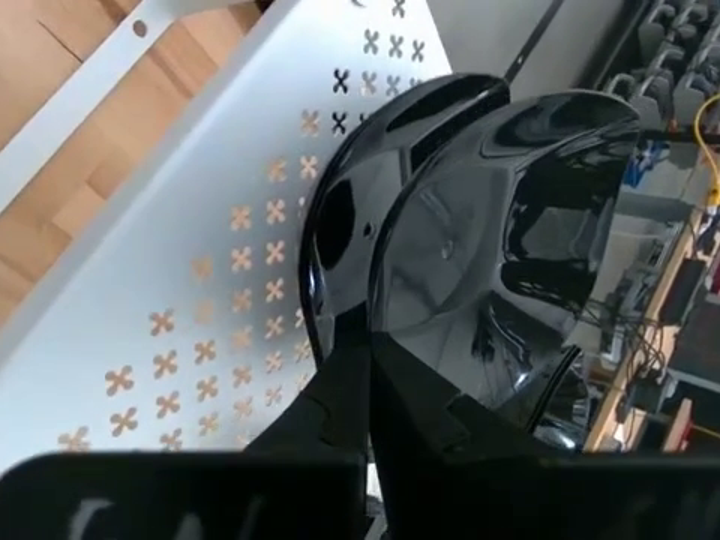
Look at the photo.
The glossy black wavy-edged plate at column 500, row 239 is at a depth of 12.9 centimeters.
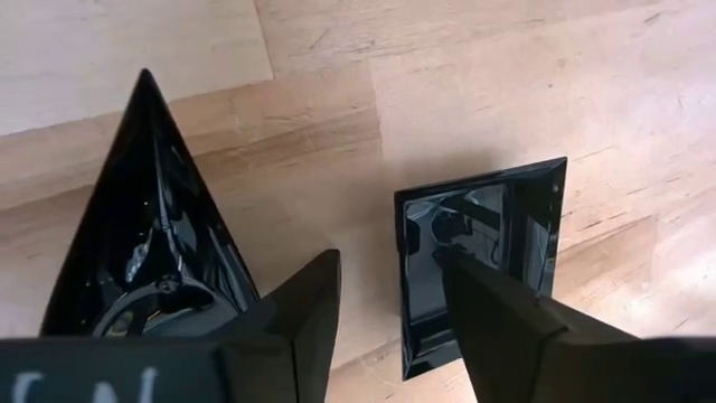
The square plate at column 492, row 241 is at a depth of 10.9 centimeters.
